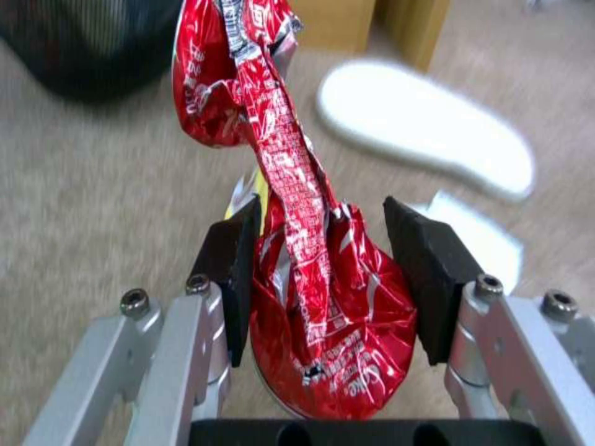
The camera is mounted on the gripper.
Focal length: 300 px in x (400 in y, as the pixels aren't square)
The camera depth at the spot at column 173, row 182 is 28.6 cm.
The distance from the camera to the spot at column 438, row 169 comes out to 35.5 cm.
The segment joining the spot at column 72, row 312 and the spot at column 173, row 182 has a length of 11.6 cm.
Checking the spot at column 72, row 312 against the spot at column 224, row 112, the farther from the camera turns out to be the spot at column 72, row 312.
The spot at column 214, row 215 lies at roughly 27.1 cm from the camera.
